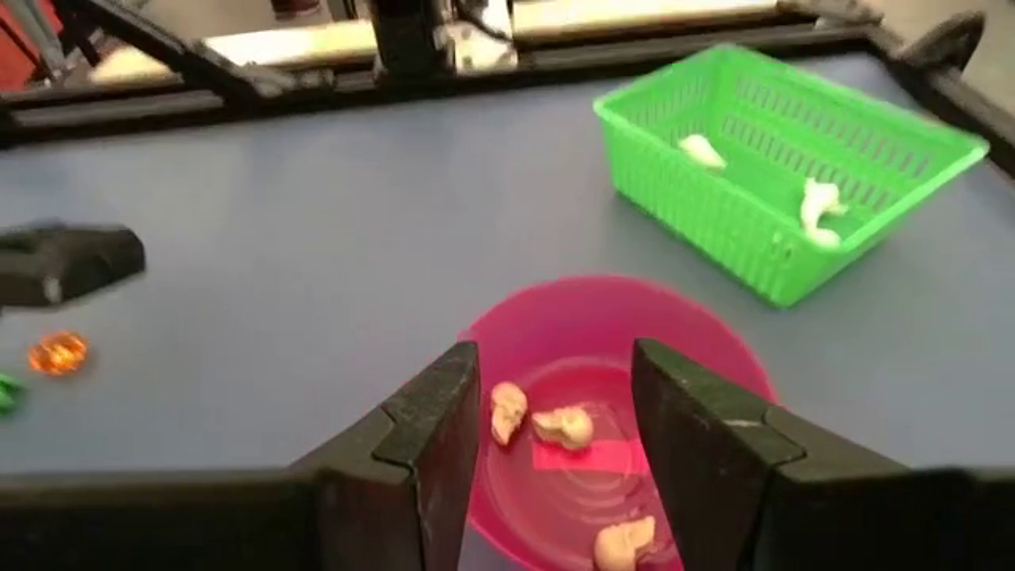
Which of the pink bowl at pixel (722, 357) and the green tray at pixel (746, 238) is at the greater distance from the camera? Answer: The green tray.
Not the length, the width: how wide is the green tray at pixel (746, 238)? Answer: Roughly 14.9cm.
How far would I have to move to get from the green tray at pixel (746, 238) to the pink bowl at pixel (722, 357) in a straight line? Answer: Roughly 7.3cm.
